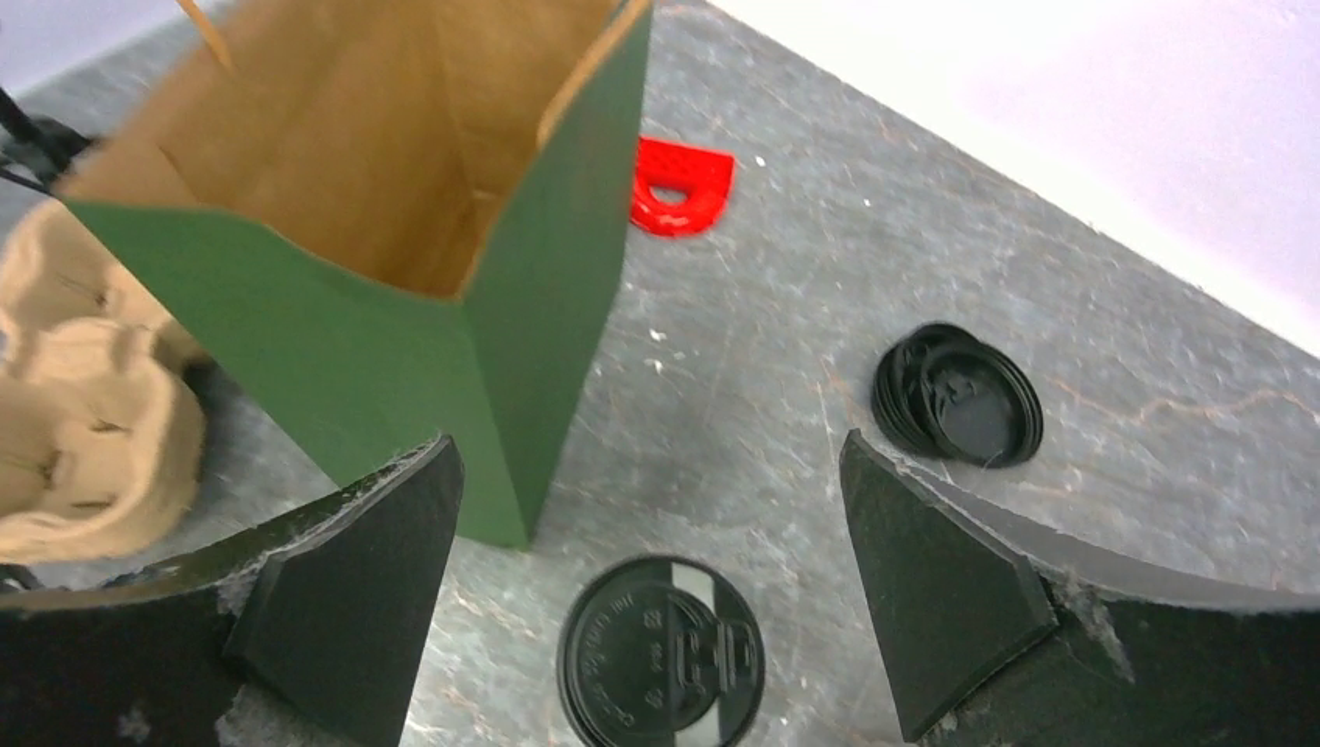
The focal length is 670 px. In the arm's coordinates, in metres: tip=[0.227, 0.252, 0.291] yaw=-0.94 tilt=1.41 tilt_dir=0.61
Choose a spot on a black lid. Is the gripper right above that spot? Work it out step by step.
Black lid: pixel (662, 649)
Spot straight below the gripper: (610, 598)
Offset right in the image ≈ 0.022 m
Offset up in the image ≈ -0.020 m
Image right, in the arm's axes = (cos(yaw), sin(yaw)) = (cos(-0.94), sin(-0.94)) = (0.590, -0.808)
Image up, in the arm's axes = (-sin(yaw), cos(yaw)) = (0.808, 0.590)
Move = offset right × image right + offset up × image up = 0.022 × (0.590, -0.808) + (-0.020) × (0.808, 0.590) = (-0.003, -0.030) m
Goal = tip + move = (0.227, 0.252) + (-0.003, -0.030) = (0.224, 0.222) m
Length of the move = √((-0.003)² + (-0.030)²) = 0.030 m
Lined up (within 0.02 m)? 0.030 ≥ 0.02, so no
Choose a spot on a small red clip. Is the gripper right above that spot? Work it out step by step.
Small red clip: pixel (690, 170)
Spot straight below the gripper: (610, 598)
Offset right in the image ≈ 0.057 m
Offset up in the image ≈ 0.352 m
Image right, in the arm's axes = (cos(yaw), sin(yaw)) = (cos(-0.94), sin(-0.94)) = (0.590, -0.808)
Image up, in the arm's axes = (-sin(yaw), cos(yaw)) = (0.808, 0.590)
Move = offset right × image right + offset up × image up = 0.057 × (0.590, -0.808) + 0.352 × (0.808, 0.590) = (0.318, 0.162) m
Goal = tip + move = (0.227, 0.252) + (0.318, 0.162) = (0.545, 0.414) m
Length of the move = √(0.318² + 0.162²) = 0.357 m
Lined up (within 0.02 m)? 0.357 ≥ 0.02, so no
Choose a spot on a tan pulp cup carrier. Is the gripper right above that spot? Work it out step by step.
Tan pulp cup carrier: pixel (103, 424)
Spot straight below the gripper: (610, 598)
Offset right in the image ≈ -0.284 m
Offset up in the image ≈ 0.102 m
Image right, in the arm's axes = (cos(yaw), sin(yaw)) = (cos(-0.94), sin(-0.94)) = (0.590, -0.808)
Image up, in the arm's axes = (-sin(yaw), cos(yaw)) = (0.808, 0.590)
Move = offset right × image right + offset up × image up = -0.284 × (0.590, -0.808) + 0.102 × (0.808, 0.590) = (-0.085, 0.290) m
Goal = tip + move = (0.227, 0.252) + (-0.085, 0.290) = (0.142, 0.542) m
Length of the move = √((-0.085)² + 0.290²) = 0.302 m
Lined up (within 0.02 m)? 0.302 ≥ 0.02, so no
